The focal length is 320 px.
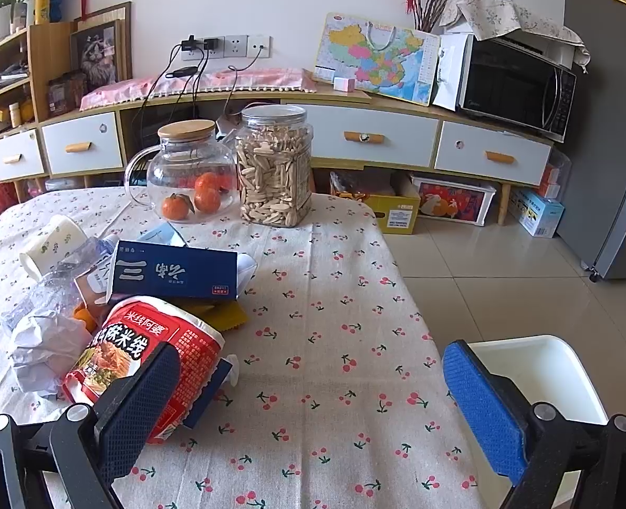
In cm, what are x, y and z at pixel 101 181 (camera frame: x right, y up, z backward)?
(-78.9, 27.3, -100.3)

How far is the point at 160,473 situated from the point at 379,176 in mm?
1184

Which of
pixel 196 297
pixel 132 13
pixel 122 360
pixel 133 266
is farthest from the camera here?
pixel 132 13

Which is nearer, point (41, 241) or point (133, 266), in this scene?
point (133, 266)

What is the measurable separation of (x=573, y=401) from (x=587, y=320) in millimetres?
672

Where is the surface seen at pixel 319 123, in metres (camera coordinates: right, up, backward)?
(0.018, 0.390, -0.911)

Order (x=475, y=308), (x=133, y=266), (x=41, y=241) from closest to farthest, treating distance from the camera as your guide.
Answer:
(x=133, y=266) → (x=41, y=241) → (x=475, y=308)

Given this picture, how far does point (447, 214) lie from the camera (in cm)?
113.5

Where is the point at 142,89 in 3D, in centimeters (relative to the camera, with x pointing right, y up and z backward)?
(-55.9, 54.3, -85.6)

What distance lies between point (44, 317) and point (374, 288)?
12.94 inches

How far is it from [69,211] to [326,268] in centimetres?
45.7

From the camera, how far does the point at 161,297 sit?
0.753 ft

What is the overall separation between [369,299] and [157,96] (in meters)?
0.929

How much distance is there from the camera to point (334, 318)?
30.9 centimetres

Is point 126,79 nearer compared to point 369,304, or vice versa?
point 369,304

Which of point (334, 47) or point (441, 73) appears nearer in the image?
point (441, 73)

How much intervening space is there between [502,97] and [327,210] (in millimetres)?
783

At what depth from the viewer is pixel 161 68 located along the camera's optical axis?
101.1 centimetres

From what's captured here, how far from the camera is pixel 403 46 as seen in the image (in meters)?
0.936

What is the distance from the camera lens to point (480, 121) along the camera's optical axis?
2.961ft

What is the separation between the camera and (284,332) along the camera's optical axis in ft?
0.953

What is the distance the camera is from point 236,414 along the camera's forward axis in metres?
0.220

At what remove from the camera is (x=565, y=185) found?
1022mm
